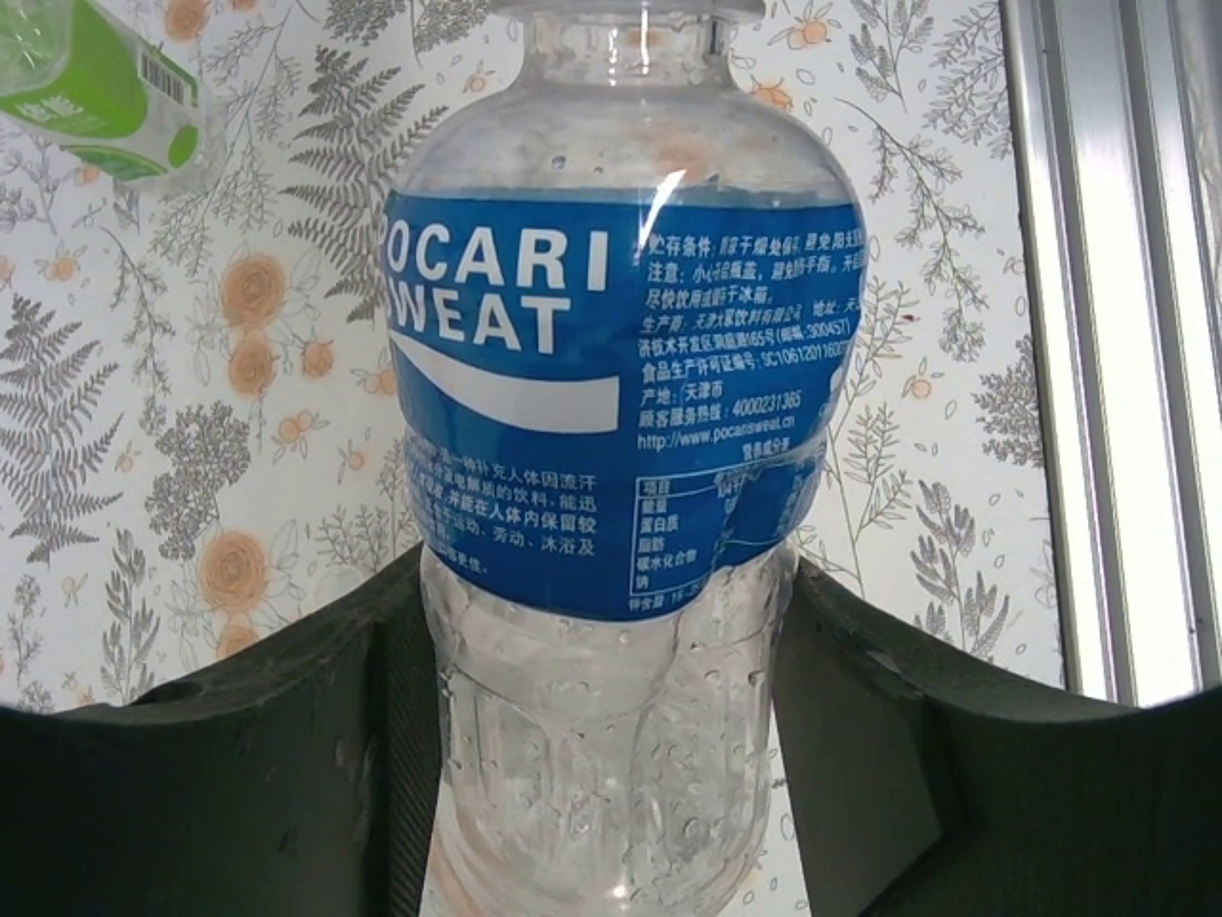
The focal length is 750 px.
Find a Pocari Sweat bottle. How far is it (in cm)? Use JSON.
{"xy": [625, 247], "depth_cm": 7.0}
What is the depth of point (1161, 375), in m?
0.29
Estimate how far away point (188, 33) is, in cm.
42.3
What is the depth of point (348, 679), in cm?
8.8
